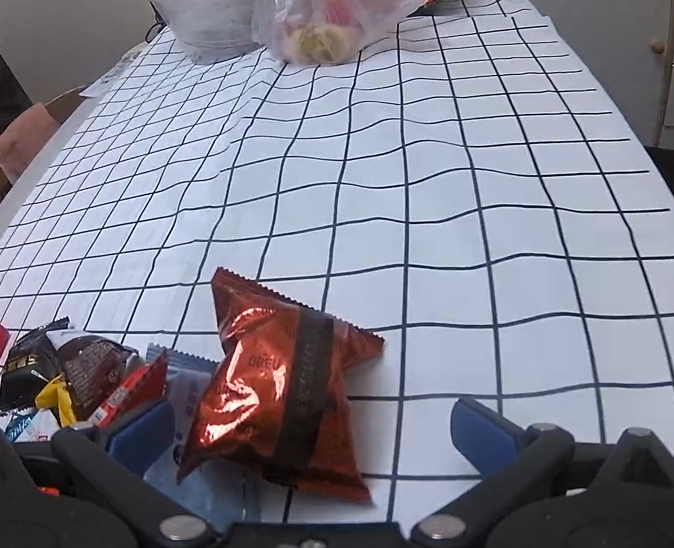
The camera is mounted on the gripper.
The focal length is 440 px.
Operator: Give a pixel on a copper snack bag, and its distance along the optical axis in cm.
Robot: (277, 393), 15.3 centimeters
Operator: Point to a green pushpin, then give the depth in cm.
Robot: no green pushpin in this image
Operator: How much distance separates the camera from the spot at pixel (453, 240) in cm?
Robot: 24.5
